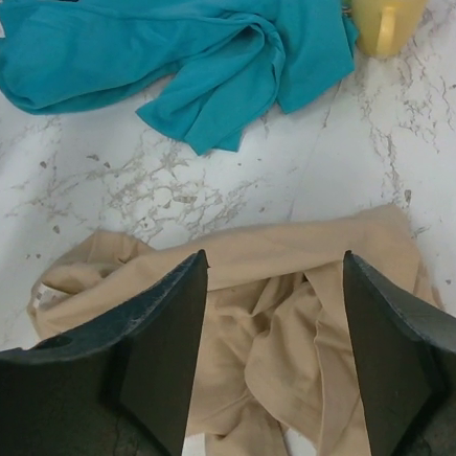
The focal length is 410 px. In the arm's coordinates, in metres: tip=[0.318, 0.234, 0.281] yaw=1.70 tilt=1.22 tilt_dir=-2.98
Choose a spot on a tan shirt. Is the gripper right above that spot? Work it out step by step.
Tan shirt: at (281, 298)
Where the gripper would land: (300, 316)
Offset right in the image ≈ -0.017 m
Offset up in the image ≈ 0.017 m
Image right, in the arm's axes = (cos(yaw), sin(yaw)) = (cos(1.70), sin(1.70)) = (-0.129, 0.992)
Image up, in the arm's axes = (-sin(yaw), cos(yaw)) = (-0.992, -0.129)
Move = offset right * image right + offset up * image up = -0.017 * (-0.129, 0.992) + 0.017 * (-0.992, -0.129) = (-0.015, -0.019) m
Target = tip + move = (0.318, 0.234) + (-0.015, -0.019) = (0.303, 0.215) m
Distance to move = sqrt((-0.015)^2 + (-0.019)^2) = 0.024 m
Lined up (within 0.02 m)? 0.024 >= 0.02, so no
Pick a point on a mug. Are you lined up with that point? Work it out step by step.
Mug: at (391, 1)
Where the gripper would land: (300, 316)
Offset right in the image ≈ 0.097 m
Offset up in the image ≈ 0.284 m
Image right, in the arm's axes = (cos(yaw), sin(yaw)) = (cos(1.70), sin(1.70)) = (-0.129, 0.992)
Image up, in the arm's axes = (-sin(yaw), cos(yaw)) = (-0.992, -0.129)
Move = offset right * image right + offset up * image up = 0.097 * (-0.129, 0.992) + 0.284 * (-0.992, -0.129) = (-0.294, 0.060) m
Target = tip + move = (0.318, 0.234) + (-0.294, 0.060) = (0.024, 0.294) m
Distance to move = sqrt((-0.294)^2 + 0.060^2) = 0.300 m
Lined up (within 0.02 m)? 0.300 >= 0.02, so no
